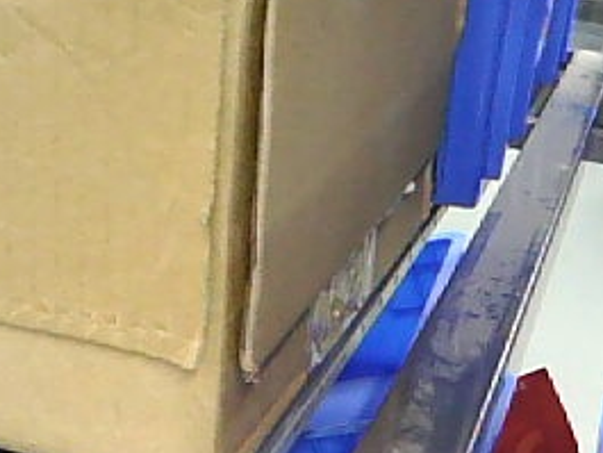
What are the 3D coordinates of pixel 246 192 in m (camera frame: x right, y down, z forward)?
(-0.016, -0.010, 0.336)

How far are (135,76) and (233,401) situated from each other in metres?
0.113

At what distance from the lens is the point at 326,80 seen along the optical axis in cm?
37.9

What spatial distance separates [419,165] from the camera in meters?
0.592

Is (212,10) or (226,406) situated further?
(226,406)

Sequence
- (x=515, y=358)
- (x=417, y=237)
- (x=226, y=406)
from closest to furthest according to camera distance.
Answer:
(x=226, y=406), (x=515, y=358), (x=417, y=237)

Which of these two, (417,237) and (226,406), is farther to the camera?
(417,237)

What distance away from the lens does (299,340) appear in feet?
1.399

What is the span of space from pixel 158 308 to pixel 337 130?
102 mm

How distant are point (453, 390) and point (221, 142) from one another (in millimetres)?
154

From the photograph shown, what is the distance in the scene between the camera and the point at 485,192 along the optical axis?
680 millimetres

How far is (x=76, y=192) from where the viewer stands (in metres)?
0.338

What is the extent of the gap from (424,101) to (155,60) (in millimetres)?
272

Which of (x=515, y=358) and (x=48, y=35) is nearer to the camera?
(x=48, y=35)

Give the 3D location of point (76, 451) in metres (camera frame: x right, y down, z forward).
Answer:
(-0.074, 0.075, 0.380)

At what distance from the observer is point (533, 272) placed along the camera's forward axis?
21.09 inches

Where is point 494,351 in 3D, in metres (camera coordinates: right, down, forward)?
(0.079, 0.051, 0.453)

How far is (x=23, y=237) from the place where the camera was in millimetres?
349

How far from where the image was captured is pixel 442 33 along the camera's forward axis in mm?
572

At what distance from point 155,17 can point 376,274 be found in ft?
0.864

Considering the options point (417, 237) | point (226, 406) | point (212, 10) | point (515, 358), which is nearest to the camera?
point (212, 10)

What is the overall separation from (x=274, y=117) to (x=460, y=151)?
0.341 meters

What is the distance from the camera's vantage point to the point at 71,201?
0.340m
